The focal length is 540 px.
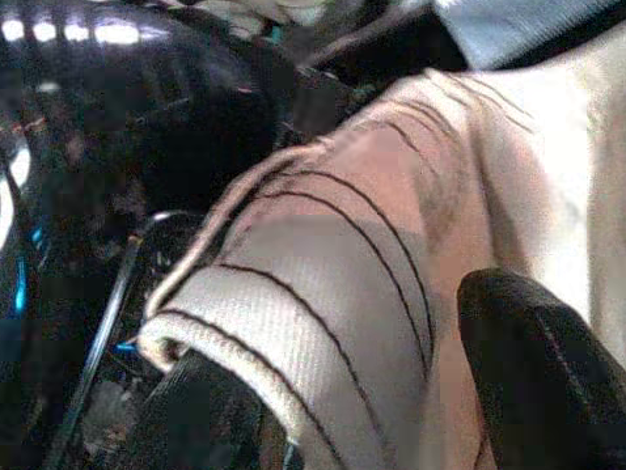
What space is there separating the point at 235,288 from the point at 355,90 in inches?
13.39

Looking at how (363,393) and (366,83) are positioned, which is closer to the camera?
(363,393)

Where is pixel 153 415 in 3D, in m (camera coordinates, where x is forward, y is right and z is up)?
(0.063, -0.018, -0.021)

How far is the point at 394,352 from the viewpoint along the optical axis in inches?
3.31

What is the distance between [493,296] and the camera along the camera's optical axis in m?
0.082

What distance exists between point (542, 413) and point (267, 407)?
0.035 meters

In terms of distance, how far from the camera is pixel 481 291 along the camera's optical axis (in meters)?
0.085

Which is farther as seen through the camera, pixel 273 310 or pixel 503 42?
pixel 503 42

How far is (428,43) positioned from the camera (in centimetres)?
31.3

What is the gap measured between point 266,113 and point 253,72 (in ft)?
0.095

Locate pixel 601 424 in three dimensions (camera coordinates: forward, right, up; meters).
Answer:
(0.060, 0.034, -0.022)

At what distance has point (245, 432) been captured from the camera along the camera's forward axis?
0.204 feet

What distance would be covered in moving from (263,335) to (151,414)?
0.016 metres

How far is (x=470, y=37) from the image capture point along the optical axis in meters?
0.281

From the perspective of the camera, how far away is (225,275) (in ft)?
0.226

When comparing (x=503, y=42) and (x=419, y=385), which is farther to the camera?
(x=503, y=42)

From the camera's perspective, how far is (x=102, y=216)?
36.4cm

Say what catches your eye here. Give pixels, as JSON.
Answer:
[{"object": "glossy black ribbed drum", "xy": [59, 132]}]
